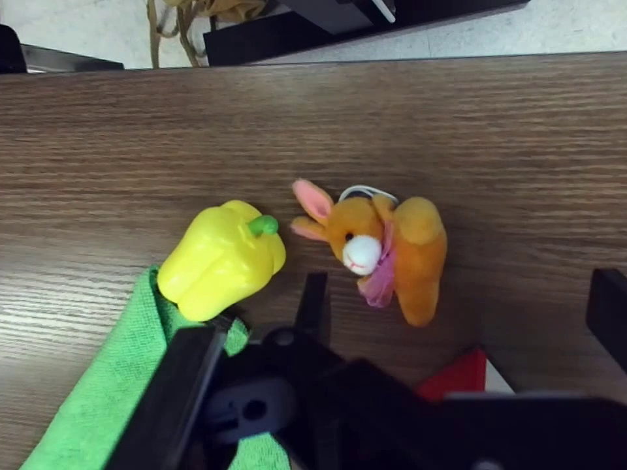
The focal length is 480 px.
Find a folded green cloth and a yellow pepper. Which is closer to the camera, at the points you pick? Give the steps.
Folded green cloth: at (94, 405), depth ≈ 30.1 cm
Yellow pepper: at (217, 261), depth ≈ 23.0 cm
Comparison: 23.0 < 30.1
Closer to the camera: yellow pepper
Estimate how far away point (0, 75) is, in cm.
26.8
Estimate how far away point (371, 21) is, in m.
0.80
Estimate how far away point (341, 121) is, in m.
0.24
